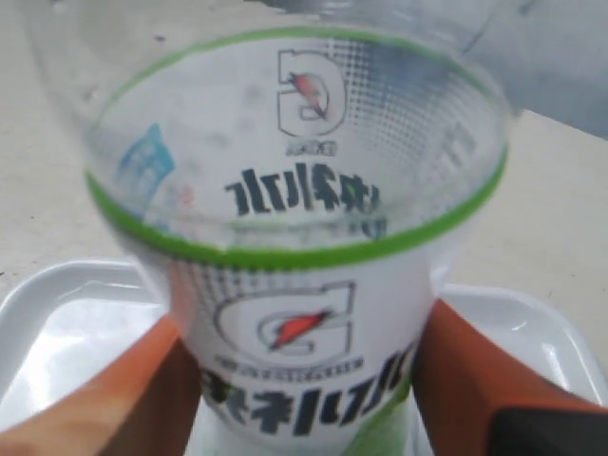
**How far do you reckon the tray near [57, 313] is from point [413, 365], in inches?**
about 7.1 inches

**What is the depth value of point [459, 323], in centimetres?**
about 9.9 centimetres

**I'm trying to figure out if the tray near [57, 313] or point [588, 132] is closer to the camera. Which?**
the tray near [57, 313]

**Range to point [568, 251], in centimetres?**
about 27.6 centimetres

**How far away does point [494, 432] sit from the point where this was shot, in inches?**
about 2.7 inches

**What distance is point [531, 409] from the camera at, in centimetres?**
about 6.9 centimetres

